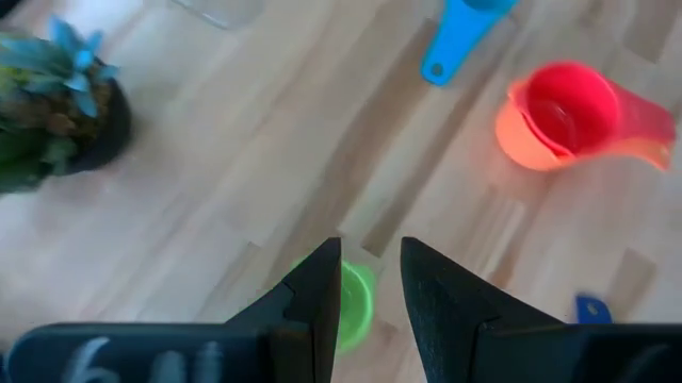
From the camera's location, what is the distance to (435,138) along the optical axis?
31.9 cm

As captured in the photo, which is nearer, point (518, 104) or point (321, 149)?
point (518, 104)

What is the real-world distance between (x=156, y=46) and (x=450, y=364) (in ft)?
1.194

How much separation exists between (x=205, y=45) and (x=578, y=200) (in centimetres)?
37.7

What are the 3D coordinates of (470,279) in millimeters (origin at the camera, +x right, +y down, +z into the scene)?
(28, 19, 76)

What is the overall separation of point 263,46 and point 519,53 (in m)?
0.253

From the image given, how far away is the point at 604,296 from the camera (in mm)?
298

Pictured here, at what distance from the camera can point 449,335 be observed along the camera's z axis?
7.1 cm

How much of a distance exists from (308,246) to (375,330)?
88 millimetres

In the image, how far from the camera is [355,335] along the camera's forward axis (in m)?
0.251

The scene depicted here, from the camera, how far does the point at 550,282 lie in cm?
29.8

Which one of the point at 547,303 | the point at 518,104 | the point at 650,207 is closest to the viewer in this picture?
the point at 518,104

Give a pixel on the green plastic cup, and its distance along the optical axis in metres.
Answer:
[354,305], 0.258 metres

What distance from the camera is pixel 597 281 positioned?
300mm

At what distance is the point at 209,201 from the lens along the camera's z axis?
11.58 inches

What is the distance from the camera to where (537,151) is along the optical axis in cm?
27.7

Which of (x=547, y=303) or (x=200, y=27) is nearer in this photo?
(x=547, y=303)

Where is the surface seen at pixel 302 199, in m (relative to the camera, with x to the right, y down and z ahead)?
(-0.036, 0.004, 0.300)
